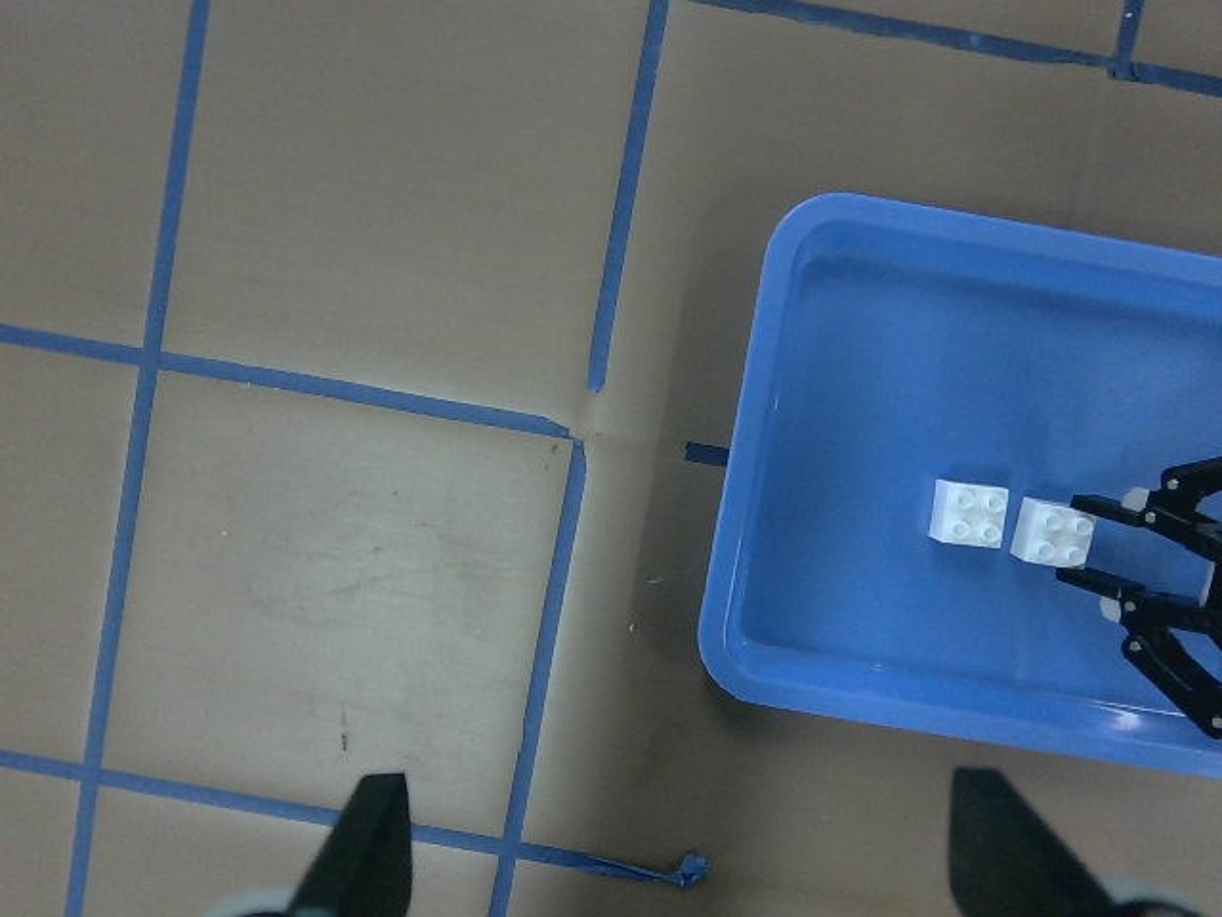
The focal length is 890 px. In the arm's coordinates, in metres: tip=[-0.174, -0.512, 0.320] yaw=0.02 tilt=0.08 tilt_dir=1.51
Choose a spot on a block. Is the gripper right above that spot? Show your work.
Block: pixel (969, 511)
Going straight down, the gripper lands at: (640, 547)
Offset right in the picture ≈ 0.172 m
Offset up in the picture ≈ 0.019 m
Picture right, in the arm's axes = (cos(yaw), sin(yaw)) = (cos(0.02), sin(0.02)) = (1.000, 0.020)
Picture up, in the arm's axes = (-sin(yaw), cos(yaw)) = (-0.020, 1.000)
Move = offset right · picture right + offset up · picture up = 0.172 · (1.000, 0.020) + 0.019 · (-0.020, 1.000) = (0.172, 0.022) m
New position = tip + move = (-0.174, -0.512) + (0.172, 0.022) = (-0.002, -0.490) m
Length of the move = √(0.172² + 0.022²) = 0.173 m
Lined up (within 0.02 m)? 0.173 ≥ 0.02, so no
